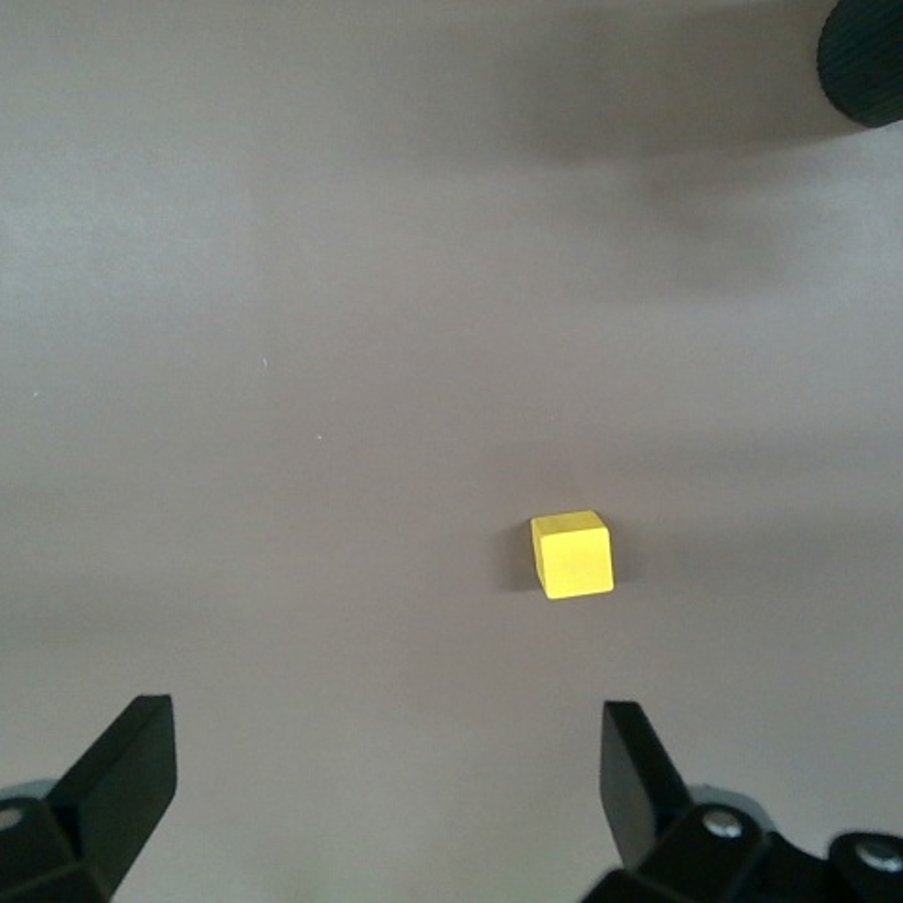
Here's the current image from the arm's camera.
> I'm about to grab the block near x=574, y=565. How wide is it?
0.054m
> How far into the scene is the block near x=574, y=565, counting from the camera?
0.525m
